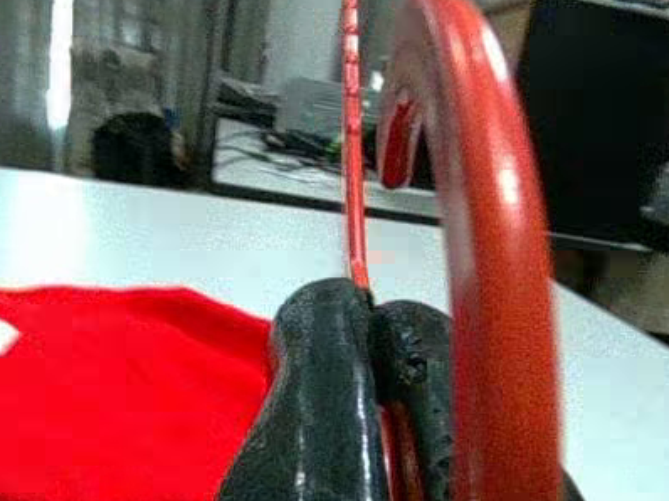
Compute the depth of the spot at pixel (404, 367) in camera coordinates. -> 7.5 cm.
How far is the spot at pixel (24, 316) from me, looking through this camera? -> 27.6 cm.
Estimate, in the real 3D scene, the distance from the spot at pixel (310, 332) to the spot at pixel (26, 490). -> 14.9 cm.
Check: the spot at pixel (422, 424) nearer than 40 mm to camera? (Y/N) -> N.
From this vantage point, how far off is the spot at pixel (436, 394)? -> 7.2 cm.
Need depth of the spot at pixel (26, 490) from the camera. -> 18.8 cm.
